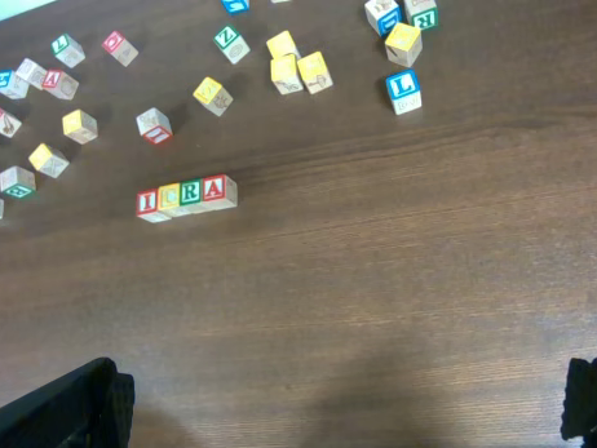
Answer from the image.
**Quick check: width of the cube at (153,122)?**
I'd put it at 3.9 cm.

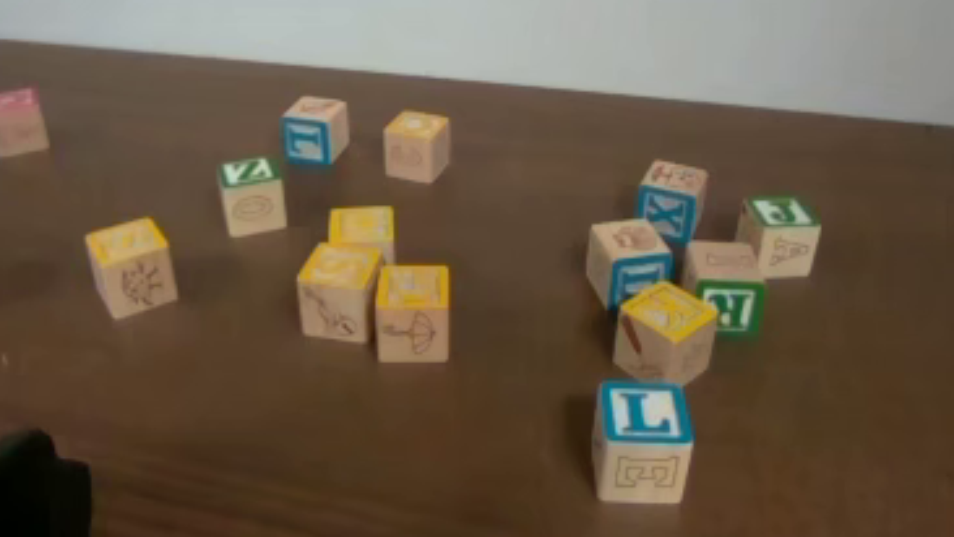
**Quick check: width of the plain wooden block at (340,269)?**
I'd put it at 3.3 cm.

